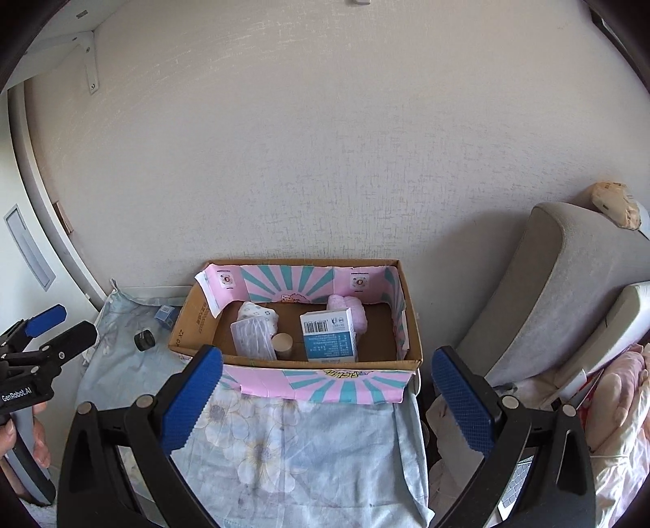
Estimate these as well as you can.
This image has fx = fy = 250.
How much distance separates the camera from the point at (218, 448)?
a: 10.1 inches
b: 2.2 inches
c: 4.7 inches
a
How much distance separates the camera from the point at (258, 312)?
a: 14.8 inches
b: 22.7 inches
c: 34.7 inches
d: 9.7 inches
a
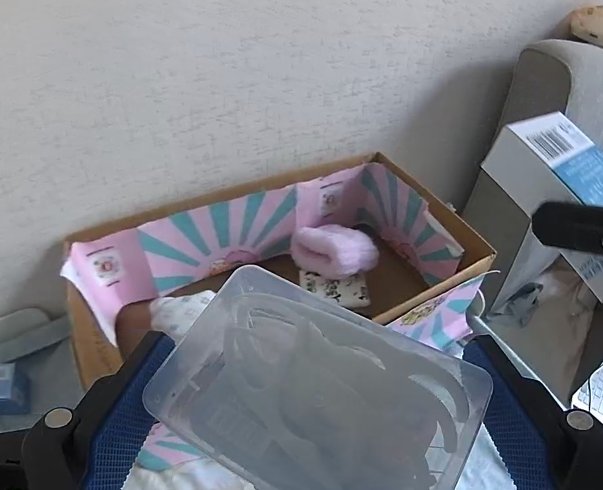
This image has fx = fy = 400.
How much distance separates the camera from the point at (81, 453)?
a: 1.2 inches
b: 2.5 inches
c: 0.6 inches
b
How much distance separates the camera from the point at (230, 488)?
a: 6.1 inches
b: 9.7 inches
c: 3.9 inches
b
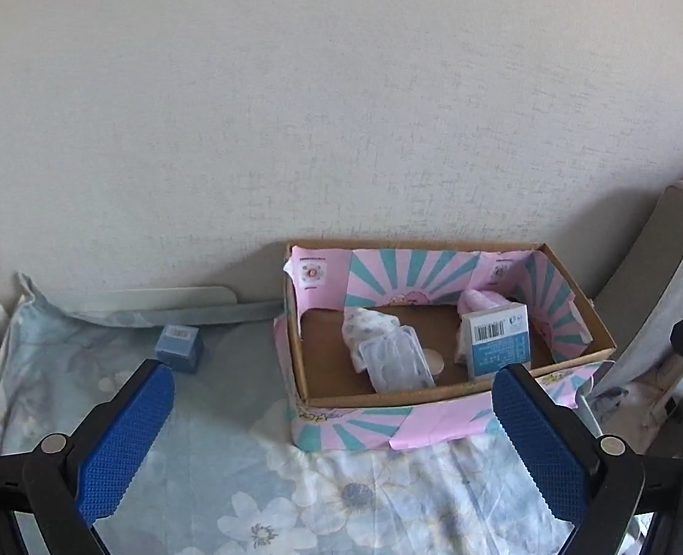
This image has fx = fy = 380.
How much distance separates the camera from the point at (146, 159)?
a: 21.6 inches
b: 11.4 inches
b
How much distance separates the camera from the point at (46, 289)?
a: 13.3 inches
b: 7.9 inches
a
